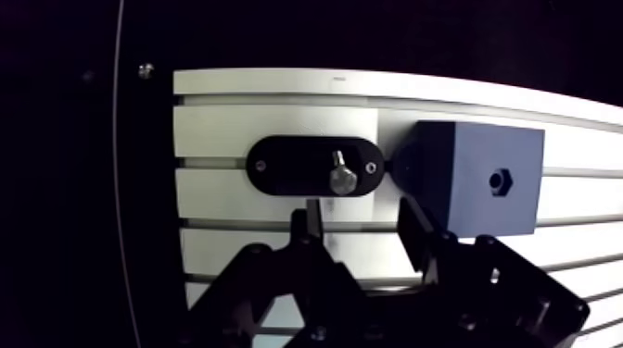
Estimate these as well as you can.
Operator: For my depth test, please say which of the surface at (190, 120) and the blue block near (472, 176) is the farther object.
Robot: Probably the surface at (190, 120).
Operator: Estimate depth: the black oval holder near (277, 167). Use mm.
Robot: 258 mm or so.
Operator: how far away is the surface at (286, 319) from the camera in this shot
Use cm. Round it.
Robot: Around 29 cm.
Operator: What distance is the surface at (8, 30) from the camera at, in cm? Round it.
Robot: 25 cm.
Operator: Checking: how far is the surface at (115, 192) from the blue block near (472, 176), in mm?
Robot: Around 277 mm, point to point.
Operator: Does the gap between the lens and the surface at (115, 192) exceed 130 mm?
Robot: yes
